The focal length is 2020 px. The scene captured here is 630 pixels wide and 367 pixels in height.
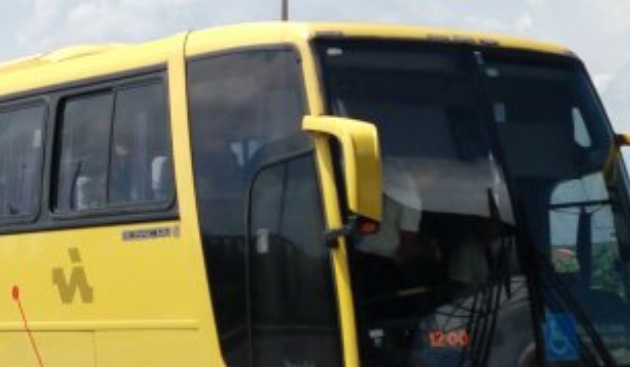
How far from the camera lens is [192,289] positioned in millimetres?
12110

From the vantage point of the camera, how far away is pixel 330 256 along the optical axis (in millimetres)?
11093

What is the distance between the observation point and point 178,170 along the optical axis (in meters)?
12.3

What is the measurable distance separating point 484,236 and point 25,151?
413cm

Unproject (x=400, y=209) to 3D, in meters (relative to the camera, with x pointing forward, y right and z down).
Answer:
(11.15, 0.47, 0.14)

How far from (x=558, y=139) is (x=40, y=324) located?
397 cm

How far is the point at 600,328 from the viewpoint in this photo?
11.5 metres

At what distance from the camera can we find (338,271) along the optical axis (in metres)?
11.0

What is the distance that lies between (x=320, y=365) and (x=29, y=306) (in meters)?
3.41

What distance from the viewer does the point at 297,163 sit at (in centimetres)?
1139

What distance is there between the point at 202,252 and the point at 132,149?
118 cm

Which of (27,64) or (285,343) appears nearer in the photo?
(285,343)

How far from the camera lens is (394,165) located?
11.3 metres

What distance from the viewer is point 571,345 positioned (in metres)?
11.4

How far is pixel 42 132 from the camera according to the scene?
13.9m

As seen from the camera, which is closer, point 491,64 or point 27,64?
point 491,64

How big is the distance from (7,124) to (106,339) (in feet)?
7.15

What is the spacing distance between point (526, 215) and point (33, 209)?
13.0 feet

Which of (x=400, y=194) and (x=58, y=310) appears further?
(x=58, y=310)

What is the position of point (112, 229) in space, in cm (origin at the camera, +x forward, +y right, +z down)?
(1295, -131, 30)

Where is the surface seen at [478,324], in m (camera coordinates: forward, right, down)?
(11.10, 0.90, 0.77)
